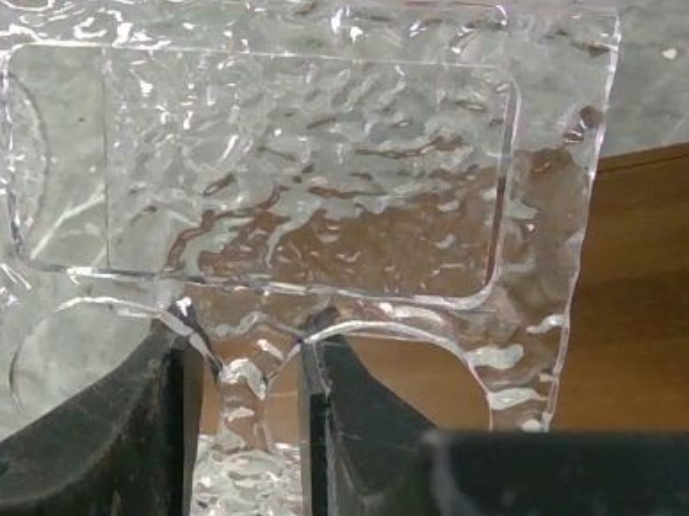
In camera coordinates, point <358, 20> has a depth of 11.0 cm.
Of point <109, 185> and point <152, 479>, the more remote from the camera is point <109, 185>.
The depth of point <154, 479> is 9.6 cm.
The depth of point <485, 392> is 13.3 cm.
Point <294, 89> sits 11.4 cm from the camera.
Measured from the camera, point <563, 20> is 11.0 cm away.
The Euclidean distance from point <563, 20> to point <358, 20> measures 2.9 cm.
